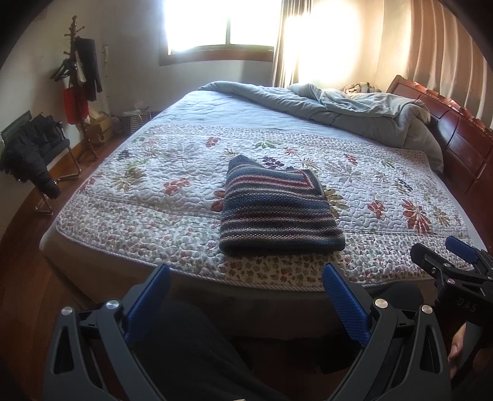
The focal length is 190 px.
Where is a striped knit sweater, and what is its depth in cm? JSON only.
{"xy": [277, 210], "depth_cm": 37.6}
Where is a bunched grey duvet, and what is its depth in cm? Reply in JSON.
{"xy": [354, 108], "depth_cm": 91.7}
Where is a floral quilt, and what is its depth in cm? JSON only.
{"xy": [154, 191], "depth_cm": 47.0}
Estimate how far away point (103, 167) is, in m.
0.56
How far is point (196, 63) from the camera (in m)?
1.68
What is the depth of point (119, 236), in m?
0.36
